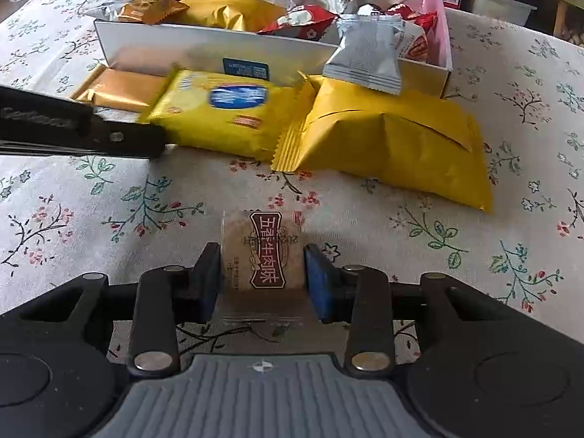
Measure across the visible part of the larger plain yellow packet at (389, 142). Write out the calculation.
Actual size ≈ 4.5 cm
Endpoints: (382, 182), (399, 95)
Size in pixels = sqrt((399 - 382)^2 + (182 - 95)^2) = 89 px
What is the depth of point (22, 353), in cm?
4.9
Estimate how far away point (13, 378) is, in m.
0.043
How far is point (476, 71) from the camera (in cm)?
26.6
